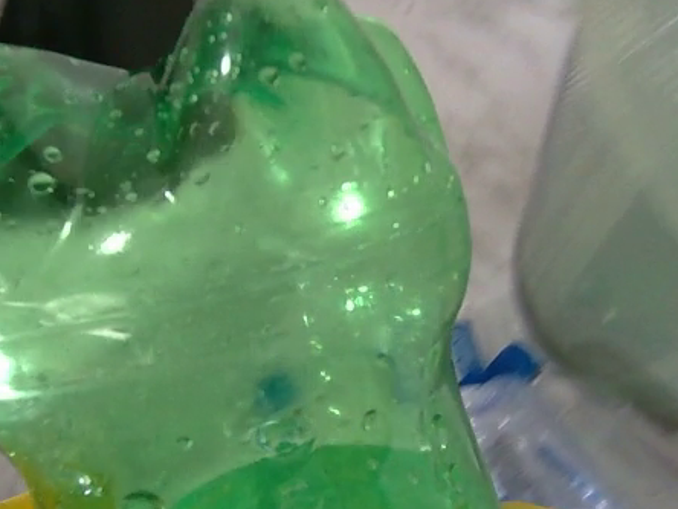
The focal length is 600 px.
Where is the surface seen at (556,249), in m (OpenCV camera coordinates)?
(0.116, -0.002, 0.329)

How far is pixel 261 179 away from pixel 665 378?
1.033 ft

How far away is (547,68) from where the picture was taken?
0.535 meters

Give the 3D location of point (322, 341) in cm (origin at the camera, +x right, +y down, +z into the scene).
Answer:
(-0.2, 1.0, 6.7)

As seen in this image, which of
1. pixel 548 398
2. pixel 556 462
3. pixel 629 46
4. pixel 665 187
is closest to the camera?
pixel 629 46

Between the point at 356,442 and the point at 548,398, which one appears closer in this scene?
the point at 356,442

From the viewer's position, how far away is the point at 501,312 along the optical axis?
42.8 centimetres

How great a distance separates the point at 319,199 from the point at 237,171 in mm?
10

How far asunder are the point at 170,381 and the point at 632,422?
376 millimetres

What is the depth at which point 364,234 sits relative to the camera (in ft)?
0.236

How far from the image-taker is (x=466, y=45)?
0.555 m

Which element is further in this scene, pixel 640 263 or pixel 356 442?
pixel 640 263

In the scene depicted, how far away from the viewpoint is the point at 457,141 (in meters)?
0.504

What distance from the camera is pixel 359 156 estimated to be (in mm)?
74

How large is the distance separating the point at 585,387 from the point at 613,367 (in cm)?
4.0

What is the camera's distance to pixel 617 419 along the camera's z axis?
1.215 ft

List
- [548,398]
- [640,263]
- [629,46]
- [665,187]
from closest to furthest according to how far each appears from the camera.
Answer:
[629,46] → [665,187] → [640,263] → [548,398]

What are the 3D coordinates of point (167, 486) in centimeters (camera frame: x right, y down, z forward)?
(-1.9, 2.5, 6.2)

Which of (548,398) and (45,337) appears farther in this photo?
(548,398)

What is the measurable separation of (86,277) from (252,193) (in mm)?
21

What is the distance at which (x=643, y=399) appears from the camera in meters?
0.353

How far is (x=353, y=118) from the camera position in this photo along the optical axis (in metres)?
0.075

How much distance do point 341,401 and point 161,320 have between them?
2.2 cm
